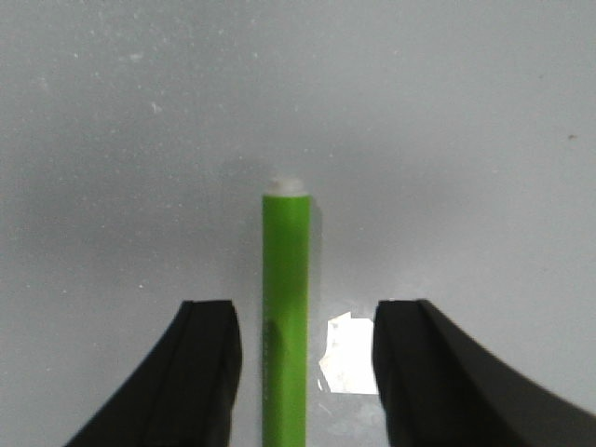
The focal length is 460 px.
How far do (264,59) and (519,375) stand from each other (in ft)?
0.38

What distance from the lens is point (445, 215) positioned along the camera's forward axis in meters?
0.15

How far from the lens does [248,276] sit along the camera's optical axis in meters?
0.16

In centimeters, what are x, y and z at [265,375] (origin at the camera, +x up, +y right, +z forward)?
(-5.4, -1.0, 15.4)

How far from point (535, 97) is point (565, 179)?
29 mm

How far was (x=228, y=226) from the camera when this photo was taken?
15.4cm

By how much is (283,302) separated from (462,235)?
0.212ft

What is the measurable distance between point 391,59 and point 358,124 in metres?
0.02

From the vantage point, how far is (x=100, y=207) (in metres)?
0.15

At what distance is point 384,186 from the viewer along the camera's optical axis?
0.15 meters

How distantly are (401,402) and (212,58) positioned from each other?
11.7cm

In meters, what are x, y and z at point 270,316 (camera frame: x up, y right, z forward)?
(-0.033, -0.008, 0.148)

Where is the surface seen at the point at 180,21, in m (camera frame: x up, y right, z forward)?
(0.061, -0.037, 0.148)

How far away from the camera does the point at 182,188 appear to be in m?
0.15

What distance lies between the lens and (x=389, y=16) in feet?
0.49

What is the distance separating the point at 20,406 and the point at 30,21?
0.13m

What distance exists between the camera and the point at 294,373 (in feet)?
0.49

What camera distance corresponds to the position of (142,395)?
0.257ft
